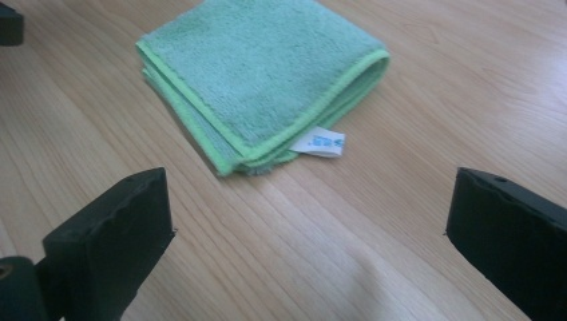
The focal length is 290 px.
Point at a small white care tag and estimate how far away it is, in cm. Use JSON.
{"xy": [321, 143], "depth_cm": 17.4}
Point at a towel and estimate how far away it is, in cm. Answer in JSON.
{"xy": [262, 67], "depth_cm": 18.3}
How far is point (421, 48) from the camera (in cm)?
22.1
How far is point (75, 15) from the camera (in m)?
0.248
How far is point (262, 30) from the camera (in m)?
0.197
